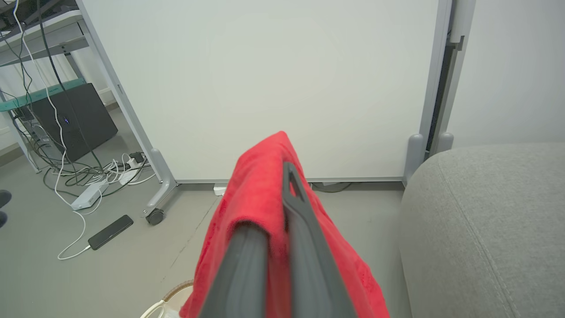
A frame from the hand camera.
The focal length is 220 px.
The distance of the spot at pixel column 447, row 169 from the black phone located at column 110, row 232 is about 1.10 meters.
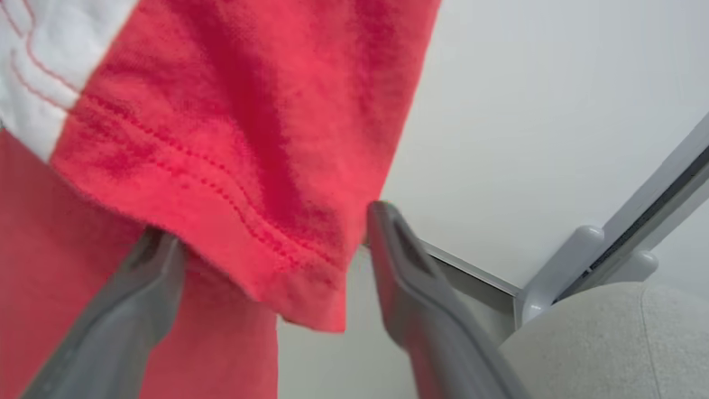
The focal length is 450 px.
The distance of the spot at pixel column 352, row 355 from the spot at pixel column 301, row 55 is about 0.62 meters.
